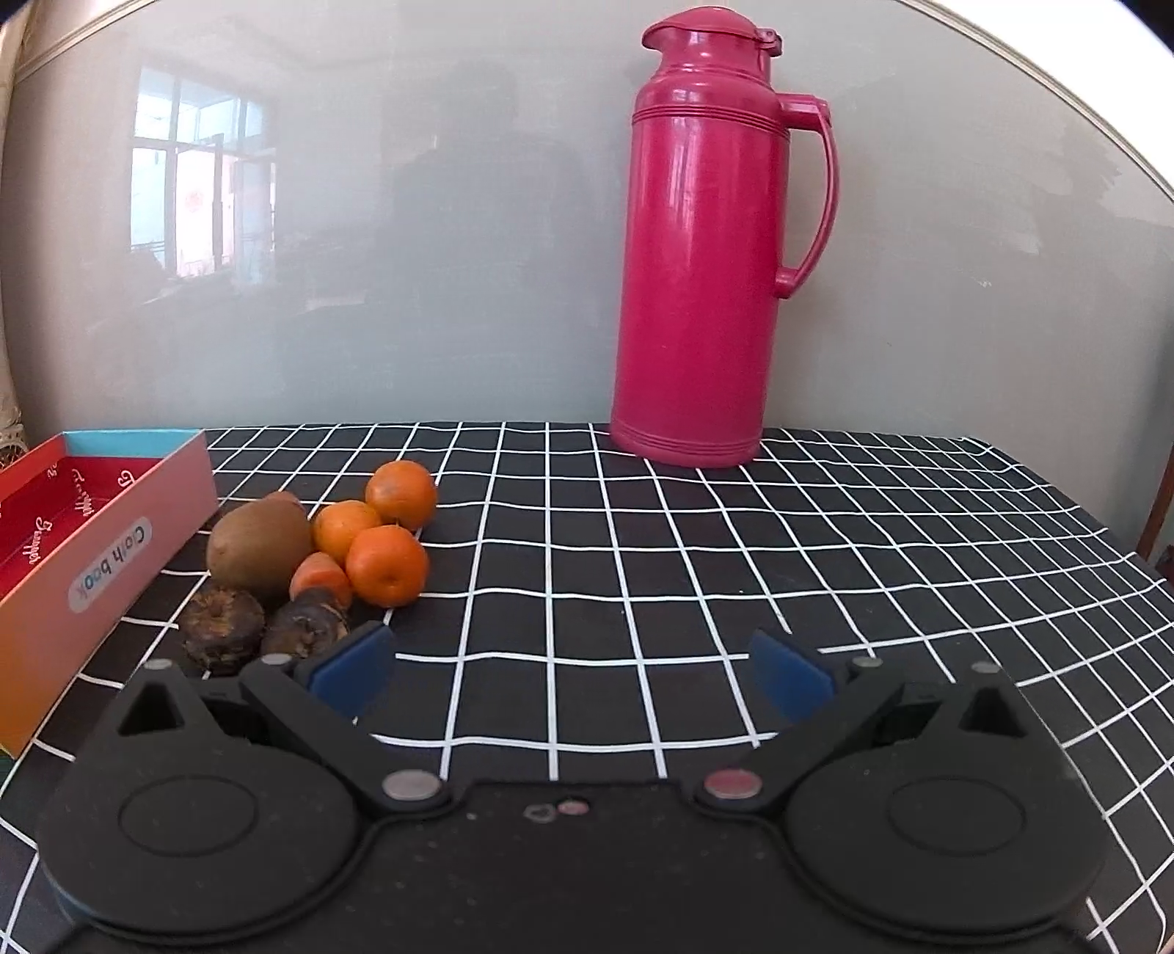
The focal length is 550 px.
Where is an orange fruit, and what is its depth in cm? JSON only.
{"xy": [385, 561], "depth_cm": 23.5}
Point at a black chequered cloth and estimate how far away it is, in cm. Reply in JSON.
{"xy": [577, 637], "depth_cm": 24.0}
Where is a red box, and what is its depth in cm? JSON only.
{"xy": [124, 501], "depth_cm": 21.3}
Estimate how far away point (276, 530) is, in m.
0.236
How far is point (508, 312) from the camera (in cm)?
47.4
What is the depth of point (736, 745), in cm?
18.5
